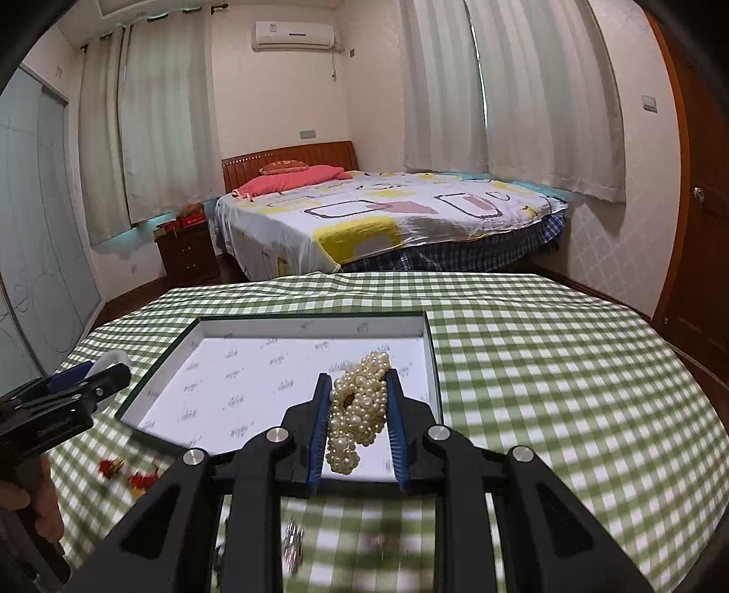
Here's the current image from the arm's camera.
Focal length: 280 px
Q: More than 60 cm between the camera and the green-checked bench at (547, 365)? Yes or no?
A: no
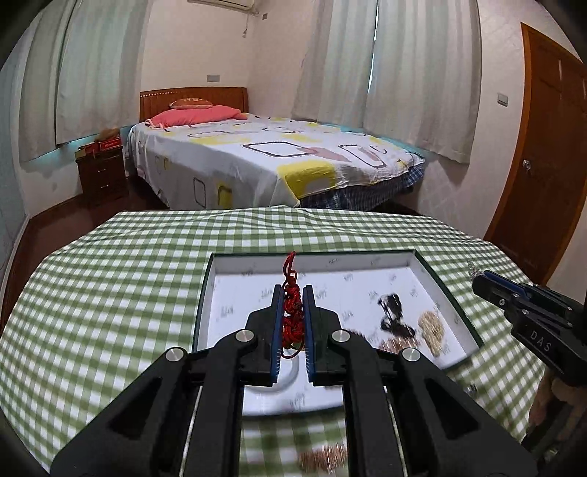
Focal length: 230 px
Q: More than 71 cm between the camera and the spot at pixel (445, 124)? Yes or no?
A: yes
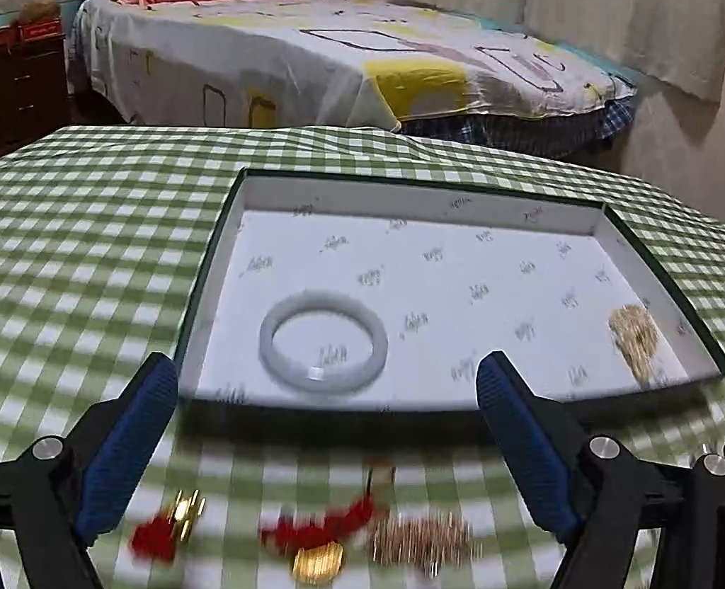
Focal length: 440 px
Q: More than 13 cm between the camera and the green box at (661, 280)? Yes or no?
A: yes
